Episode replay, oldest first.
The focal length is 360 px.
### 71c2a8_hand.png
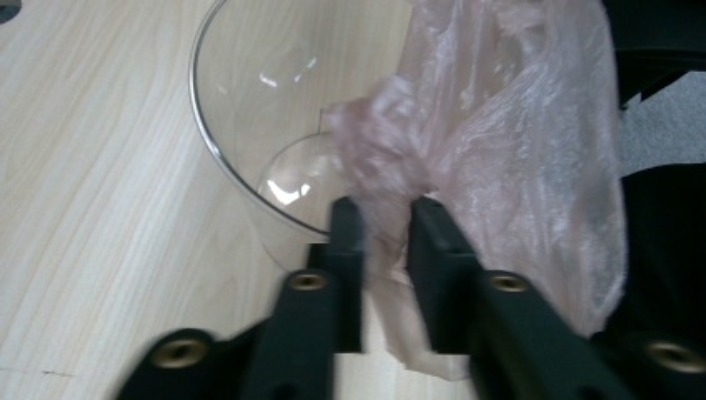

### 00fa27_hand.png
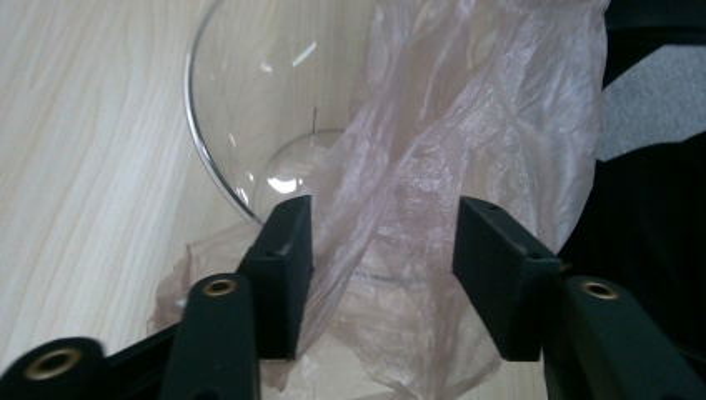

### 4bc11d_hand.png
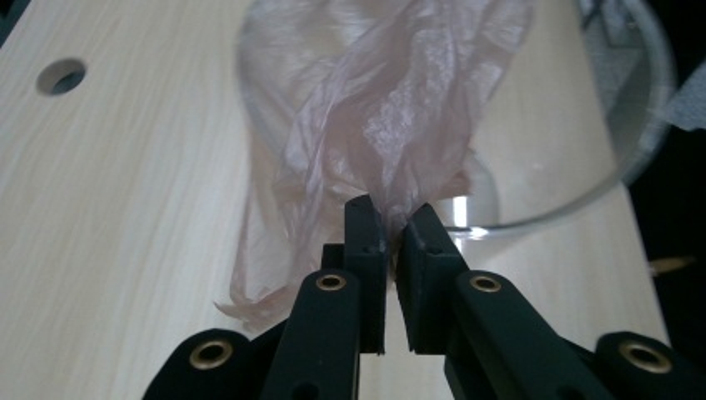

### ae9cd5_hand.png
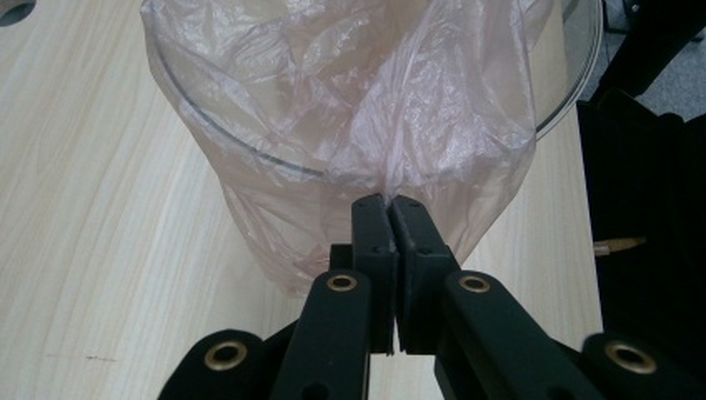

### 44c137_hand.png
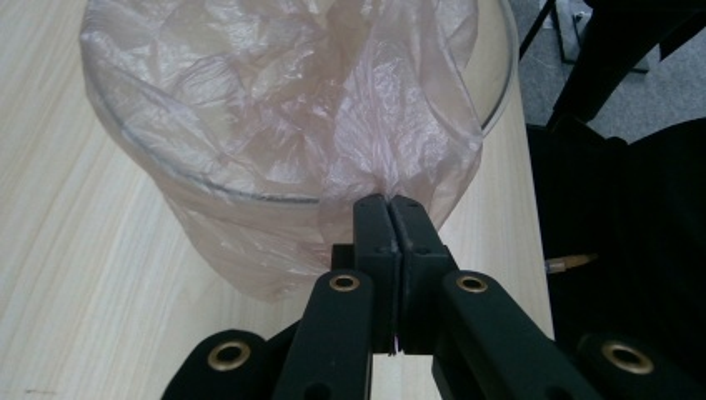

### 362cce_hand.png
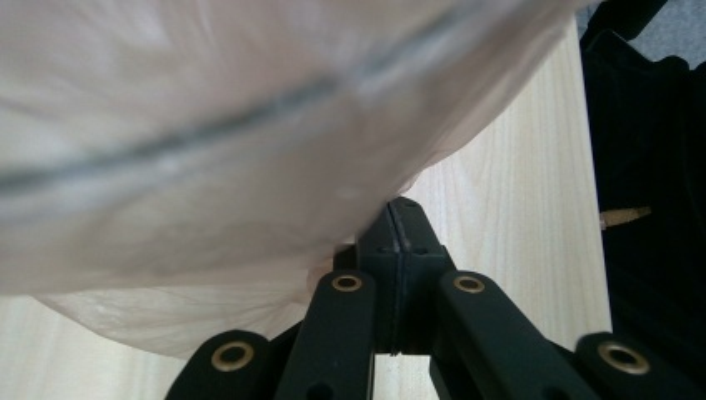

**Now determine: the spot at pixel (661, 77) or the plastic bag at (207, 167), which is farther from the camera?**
The spot at pixel (661, 77).

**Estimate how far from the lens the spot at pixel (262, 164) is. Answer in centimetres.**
About 19.0 cm.

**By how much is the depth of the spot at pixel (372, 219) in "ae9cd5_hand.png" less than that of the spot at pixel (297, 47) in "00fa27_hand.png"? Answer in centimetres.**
24.6 cm.

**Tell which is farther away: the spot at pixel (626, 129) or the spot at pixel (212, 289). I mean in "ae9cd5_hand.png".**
The spot at pixel (626, 129).

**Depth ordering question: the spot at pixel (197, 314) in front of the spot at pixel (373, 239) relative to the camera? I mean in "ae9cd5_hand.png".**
Nope.

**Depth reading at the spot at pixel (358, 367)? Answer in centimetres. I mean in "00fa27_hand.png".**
About 25.3 cm.

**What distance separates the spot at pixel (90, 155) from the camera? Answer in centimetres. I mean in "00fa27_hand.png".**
About 27.6 cm.

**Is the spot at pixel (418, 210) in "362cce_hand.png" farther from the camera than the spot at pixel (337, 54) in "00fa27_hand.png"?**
Nope.

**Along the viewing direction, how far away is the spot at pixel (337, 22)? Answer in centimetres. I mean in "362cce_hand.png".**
About 20.7 cm.

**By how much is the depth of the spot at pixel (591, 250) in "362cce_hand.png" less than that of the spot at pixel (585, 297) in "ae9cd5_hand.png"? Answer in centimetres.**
5.9 cm.

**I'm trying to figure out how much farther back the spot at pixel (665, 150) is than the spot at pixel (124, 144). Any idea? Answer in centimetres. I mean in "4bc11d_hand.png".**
About 6.7 cm.

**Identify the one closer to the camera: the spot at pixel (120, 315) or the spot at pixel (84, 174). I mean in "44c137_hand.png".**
The spot at pixel (120, 315).

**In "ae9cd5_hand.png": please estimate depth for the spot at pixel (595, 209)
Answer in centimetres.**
About 37.4 cm.

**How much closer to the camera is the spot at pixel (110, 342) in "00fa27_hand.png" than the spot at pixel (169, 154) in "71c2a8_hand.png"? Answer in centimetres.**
6.7 cm.

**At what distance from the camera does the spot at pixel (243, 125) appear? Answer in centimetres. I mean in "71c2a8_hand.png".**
About 32.0 cm.

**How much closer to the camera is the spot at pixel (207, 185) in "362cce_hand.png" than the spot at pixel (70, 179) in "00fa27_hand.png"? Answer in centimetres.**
7.9 cm.

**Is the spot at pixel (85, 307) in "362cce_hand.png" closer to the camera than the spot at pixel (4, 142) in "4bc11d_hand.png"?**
Yep.

